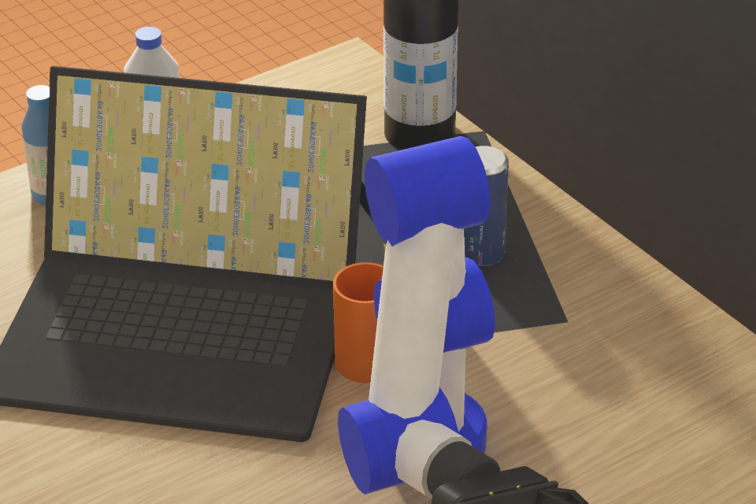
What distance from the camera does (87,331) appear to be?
211.1cm

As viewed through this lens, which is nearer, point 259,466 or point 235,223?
point 259,466

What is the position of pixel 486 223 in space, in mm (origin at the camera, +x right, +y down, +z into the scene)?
(120, -32, 2171)

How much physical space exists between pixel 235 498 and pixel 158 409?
0.14m

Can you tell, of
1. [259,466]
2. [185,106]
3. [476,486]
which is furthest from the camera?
[185,106]

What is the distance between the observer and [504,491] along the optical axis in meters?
1.74

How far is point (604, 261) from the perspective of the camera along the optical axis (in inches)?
87.45

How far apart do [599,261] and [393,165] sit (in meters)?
0.51

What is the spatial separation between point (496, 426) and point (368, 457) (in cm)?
25.4

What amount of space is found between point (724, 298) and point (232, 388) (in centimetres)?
71.0

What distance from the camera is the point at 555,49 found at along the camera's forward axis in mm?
2544

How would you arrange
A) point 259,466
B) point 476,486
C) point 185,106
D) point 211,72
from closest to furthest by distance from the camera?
1. point 476,486
2. point 259,466
3. point 185,106
4. point 211,72

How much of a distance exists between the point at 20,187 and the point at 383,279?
2.250 feet

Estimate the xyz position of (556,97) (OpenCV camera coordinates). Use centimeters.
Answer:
(23.4, -20.3, 258.2)

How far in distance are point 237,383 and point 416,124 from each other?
18.65 inches

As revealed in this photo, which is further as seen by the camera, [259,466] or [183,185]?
[183,185]

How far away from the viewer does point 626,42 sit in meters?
2.41

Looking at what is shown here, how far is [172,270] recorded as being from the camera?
219.1cm

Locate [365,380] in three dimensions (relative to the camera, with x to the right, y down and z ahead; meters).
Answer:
(-0.013, 0.135, 2.059)

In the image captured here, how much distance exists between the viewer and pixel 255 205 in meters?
2.16

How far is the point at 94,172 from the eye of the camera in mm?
2181

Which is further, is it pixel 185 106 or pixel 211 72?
pixel 211 72

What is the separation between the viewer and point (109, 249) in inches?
86.51
